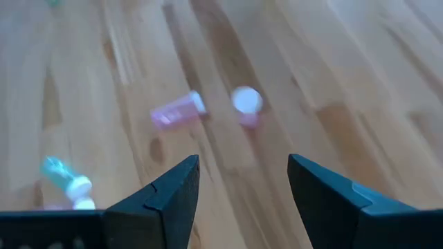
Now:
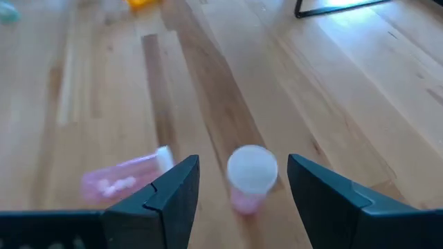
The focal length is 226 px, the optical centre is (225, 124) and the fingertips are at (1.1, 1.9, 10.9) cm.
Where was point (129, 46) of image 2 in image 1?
[153, 16]
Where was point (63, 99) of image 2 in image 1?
[119, 66]
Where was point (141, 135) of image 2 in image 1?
[177, 85]
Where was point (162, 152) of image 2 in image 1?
[195, 97]
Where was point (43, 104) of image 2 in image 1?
[107, 71]
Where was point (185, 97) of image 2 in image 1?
[202, 54]
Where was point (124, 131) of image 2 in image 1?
[165, 83]
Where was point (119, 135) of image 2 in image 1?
[163, 86]
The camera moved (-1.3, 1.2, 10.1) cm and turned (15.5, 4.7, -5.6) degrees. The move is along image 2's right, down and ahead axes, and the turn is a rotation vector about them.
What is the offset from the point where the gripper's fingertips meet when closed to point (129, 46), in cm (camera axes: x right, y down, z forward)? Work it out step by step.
Same point in image 1: (153, 16)
Lens distortion: small
Corrected for the turn = (153, 16) rotated by (-15.5, -4.7, 5.6) degrees = (147, 75)
Disparity in y = 75 − 46 = 29 px
Pixels from centre = 75 − 124 = -49 px
Depth = (focal length × move down − pixels from centre × move ahead) ÷ disparity = (226 × 1.2 − (-49) × 10.1) ÷ 29 = (271.2 − (-494.9)) ÷ 29 = 766.1 ÷ 29 = 26.4 cm
Right of the camera ≈ -11.5 cm
Down from the camera ≈ -9.2 cm
From the fingertips = (right, down, depth) − fingertips = (-11.5, -9.2, 26.4) − (1.1, 1.9, 10.9) = (-12.6, -11.1, 15.5) cm
Is that point where the fingertips would close? no
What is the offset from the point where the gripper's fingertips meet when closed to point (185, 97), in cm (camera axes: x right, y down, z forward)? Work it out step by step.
Same point in image 1: (202, 54)
Lens distortion: small
Corrected for the turn = (202, 54) rotated by (-15.5, -4.7, 5.6) degrees = (188, 114)
Disparity in y = 114 − 97 = 17 px
Pixels from centre = 114 − 124 = -10 px
Depth = (focal length × move down − pixels from centre × move ahead) ÷ disparity = (226 × 1.2 − (-10) × 10.1) ÷ 17 = (271.2 − (-101)) ÷ 17 = 372.2 ÷ 17 = 21.9 cm
Right of the camera = (x − centre x) × depth ÷ focal length = (185 − 225) × 21.9 ÷ 226 = -3.9 cm
Down from the camera = (y − centre y) × depth ÷ focal length = (97 − 124) × 21.9 ÷ 226 = -2.6 cm
From the fingertips = (right, down, depth) − fingertips = (-3.9, -2.6, 21.9) − (1.1, 1.9, 10.9) = (-5.0, -4.5, 11.0) cm
Is that point where the fingertips would close? no
